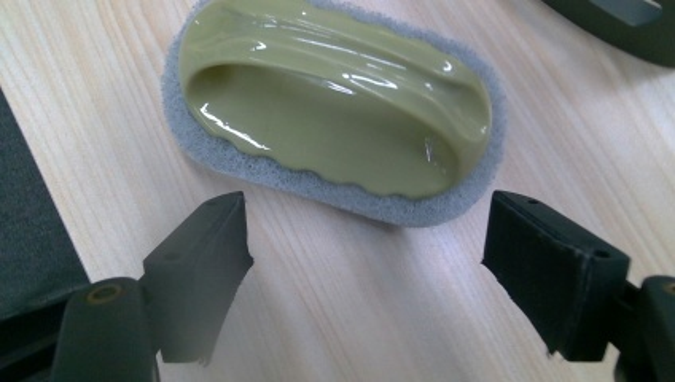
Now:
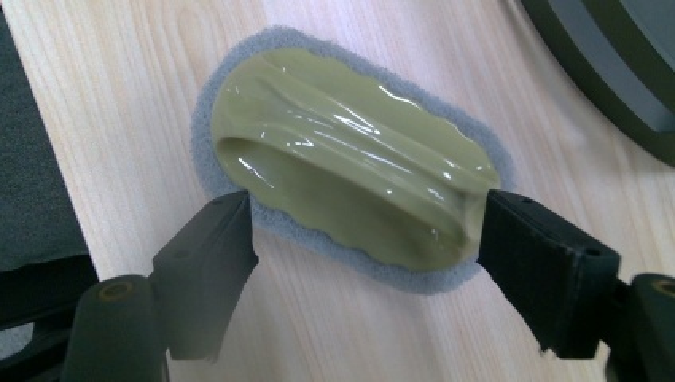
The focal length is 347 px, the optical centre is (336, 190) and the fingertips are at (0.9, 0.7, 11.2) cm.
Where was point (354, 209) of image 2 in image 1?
[339, 136]
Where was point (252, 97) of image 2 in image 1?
[212, 21]
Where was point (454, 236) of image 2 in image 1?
[449, 136]
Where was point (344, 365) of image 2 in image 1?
[362, 328]
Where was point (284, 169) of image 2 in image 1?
[260, 103]
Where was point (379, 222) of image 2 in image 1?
[368, 146]
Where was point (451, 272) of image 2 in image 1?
[455, 196]
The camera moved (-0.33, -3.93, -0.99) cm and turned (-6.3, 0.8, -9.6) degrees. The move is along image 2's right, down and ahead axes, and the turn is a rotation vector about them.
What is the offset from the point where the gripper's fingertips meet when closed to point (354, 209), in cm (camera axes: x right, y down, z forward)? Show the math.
In image 1: (339, 136)
Lens distortion: small
Without the rotation = (339, 136) rotated by (6.3, -0.8, 9.6) degrees = (347, 97)
Disparity in y = 97 - 209 = -112 px
Pixels from centre = 97 - 190 = -93 px
Depth = (focal length × move down - pixels from centre × move ahead) / disparity = (347 × (-3.93) - (-93) × (-0.99)) / (-112) = (-1363.71 - 92.07) / (-112) = -1455.78 / (-112) = 13.0 cm
Right of the camera = (x - centre x) × depth / focal length = (354 - 336) × 13.0 / 347 = 0.7 cm
Down from the camera = (y - centre y) × depth / focal length = (209 - 190) × 13.0 / 347 = 0.7 cm
Offset = (right, down, depth) - fingertips = (0.7, 0.7, 13.0) - (0.9, 0.7, 11.2) = (-0.2, 0.0, 1.8) cm
Between the fingers? no
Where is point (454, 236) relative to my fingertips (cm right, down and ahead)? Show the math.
In image 1: (449, 136)
Lens distortion: small
Without the rotation = (449, 136) rotated by (6.3, -0.8, 9.6) degrees = (457, 116)
Disparity in y = 116 - 236 = -120 px
Pixels from centre = 116 - 190 = -74 px
Depth = (focal length × move down - pixels from centre × move ahead) / disparity = (347 × (-3.93) - (-74) × (-0.99)) / (-120) = (-1363.71 - 73.26) / (-120) = -1436.97 / (-120) = 12.0 cm
Right of the camera = (x - centre x) × depth / focal length = (454 - 336) × 12.0 / 347 = 4.1 cm
Down from the camera = (y - centre y) × depth / focal length = (236 - 190) × 12.0 / 347 = 1.6 cm
Offset = (right, down, depth) - fingertips = (4.1, 1.6, 12.0) - (0.9, 0.7, 11.2) = (3.2, 0.9, 0.8) cm
Between the fingers? maybe
